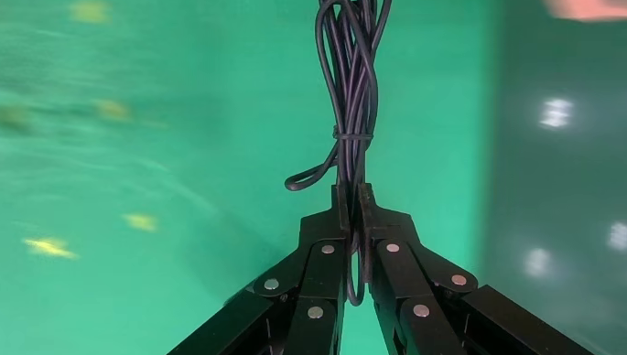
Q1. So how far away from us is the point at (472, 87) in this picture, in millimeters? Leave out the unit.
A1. 349

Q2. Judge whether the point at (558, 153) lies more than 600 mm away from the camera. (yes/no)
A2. no

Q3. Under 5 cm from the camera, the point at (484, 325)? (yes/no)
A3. no

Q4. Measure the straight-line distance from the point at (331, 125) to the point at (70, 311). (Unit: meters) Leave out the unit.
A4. 0.218

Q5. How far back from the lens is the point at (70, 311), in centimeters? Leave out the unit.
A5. 26.1

